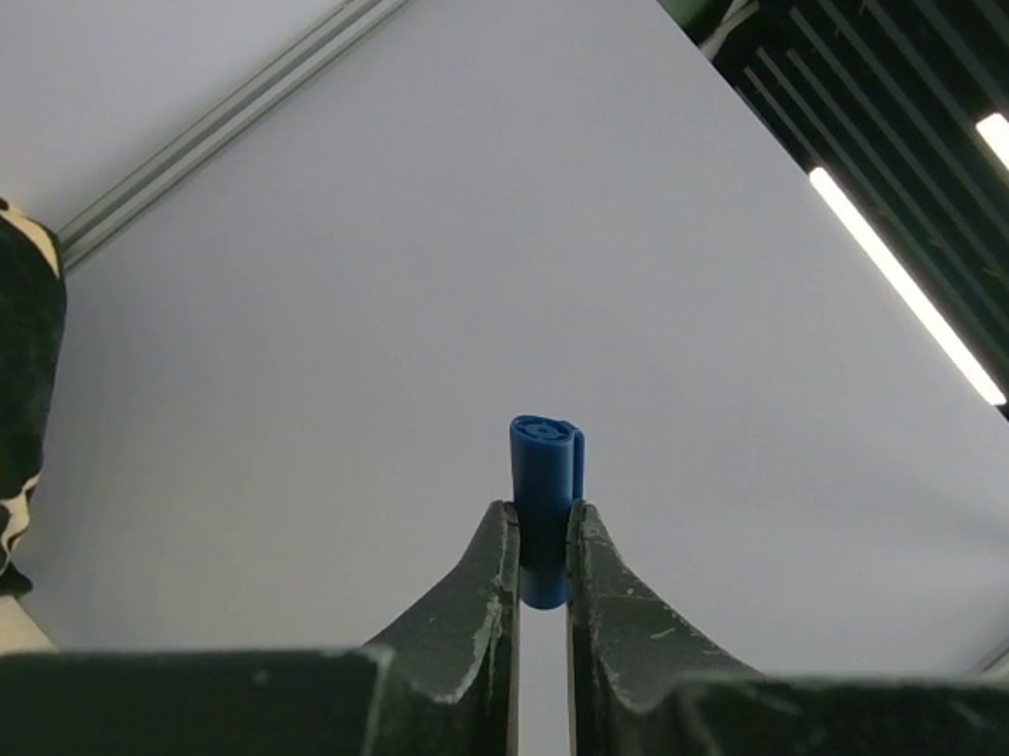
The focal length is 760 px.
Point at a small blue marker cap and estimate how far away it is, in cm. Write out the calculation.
Position in the image: (545, 437)
Opposite edges: (547, 419), (547, 608)
Span in pixels = 608 − 419 = 189 px
Physical span ≈ 3.7 cm
Distance = focal length × physical span / span in pixels = 760 × 3.7 / 189 = 14.9 cm
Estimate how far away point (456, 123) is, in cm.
83.8
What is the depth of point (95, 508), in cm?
82.4
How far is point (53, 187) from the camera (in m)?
0.744
